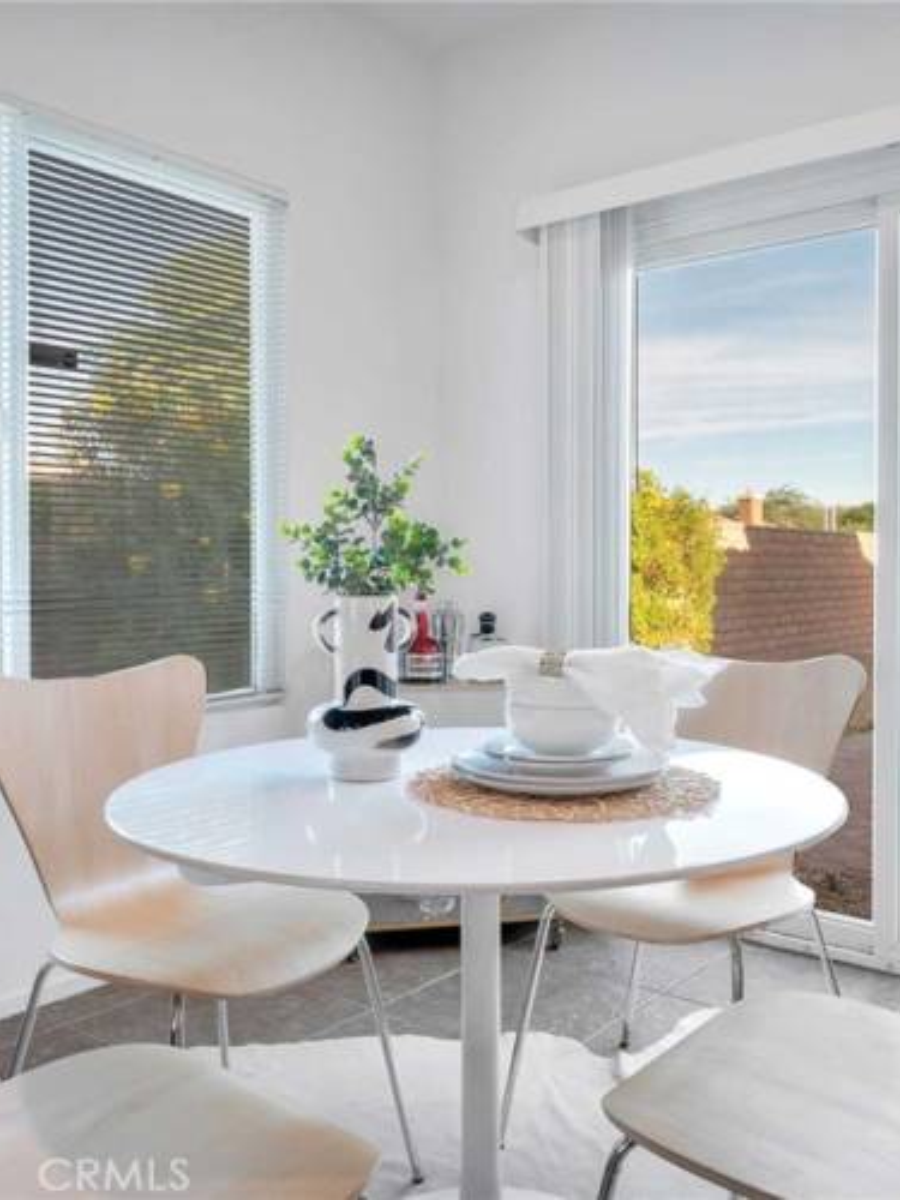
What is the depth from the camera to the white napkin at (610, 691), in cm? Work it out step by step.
Opposite edges: (455, 664), (727, 664)
Physical size across the view: about 39.6 cm
Size in pixels = 727 - 455 = 272 px
Focal length: about 1060 px
Distance from the camera = focal length * physical size / size in pixels = 1060 * 39.6 / 272 = 154.3 cm
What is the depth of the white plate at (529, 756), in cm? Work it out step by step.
Opposite edges: (482, 747), (632, 753)
Physical size across the view: about 23.3 cm
Size in pixels = sqrt((632 - 482)^2 + (753 - 747)^2) = 150 px
Distance from the camera = focal length * physical size / size in pixels = 1060 * 23.3 / 150 = 164.7 cm
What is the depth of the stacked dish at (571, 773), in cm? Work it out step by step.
Opposite edges: (450, 761), (665, 770)
Physical size across the view: about 31.6 cm
Size in pixels = sqrt((665 - 450)^2 + (770 - 761)^2) = 215 px
Distance from the camera = focal length * physical size / size in pixels = 1060 * 31.6 / 215 = 155.8 cm
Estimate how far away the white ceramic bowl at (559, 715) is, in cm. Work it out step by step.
Opposite edges: (504, 717), (614, 718)
Physical size across the view: about 16.4 cm
Size in pixels = sqrt((614 - 504)^2 + (718 - 717)^2) = 110 px
Distance from the camera = focal length * physical size / size in pixels = 1060 * 16.4 / 110 = 158.0 cm
